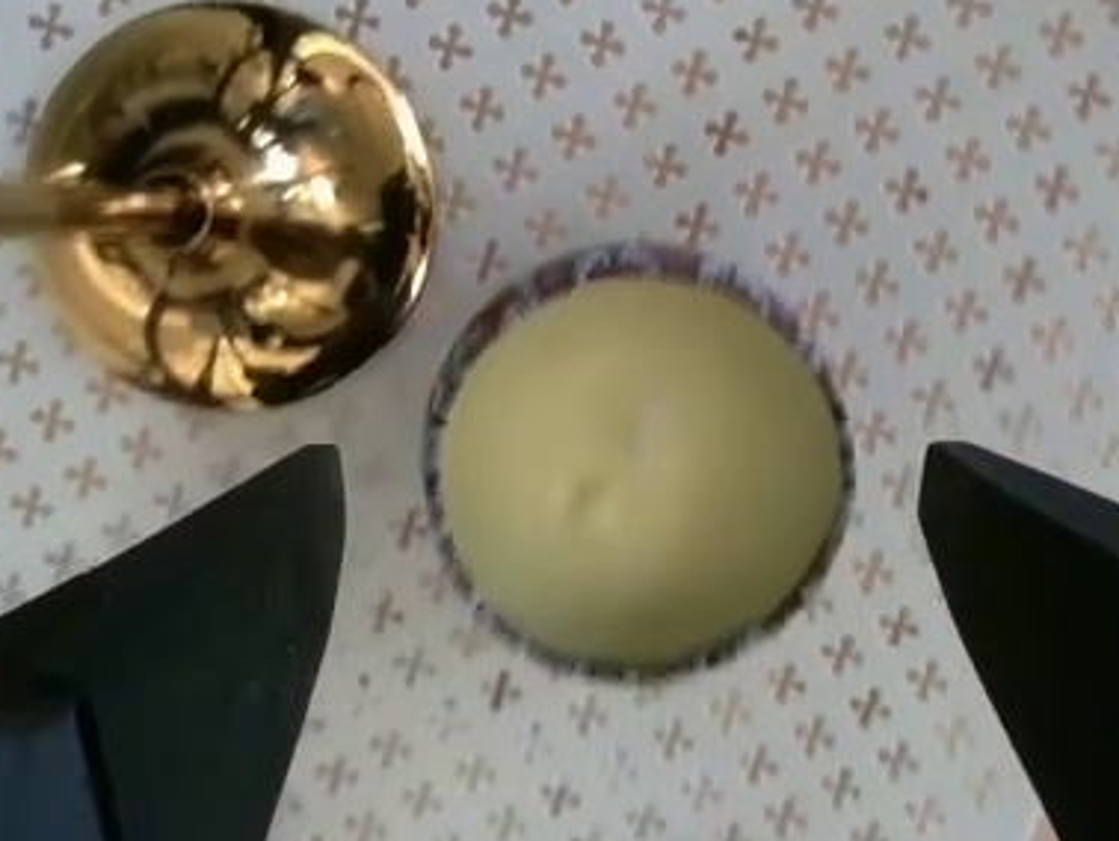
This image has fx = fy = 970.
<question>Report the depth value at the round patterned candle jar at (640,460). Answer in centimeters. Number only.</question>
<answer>13.4</answer>
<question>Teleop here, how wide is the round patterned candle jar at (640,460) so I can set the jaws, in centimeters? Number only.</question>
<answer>5.8</answer>
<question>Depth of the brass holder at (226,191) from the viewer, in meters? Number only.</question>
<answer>0.143</answer>
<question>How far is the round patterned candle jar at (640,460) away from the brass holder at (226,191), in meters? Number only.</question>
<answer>0.073</answer>
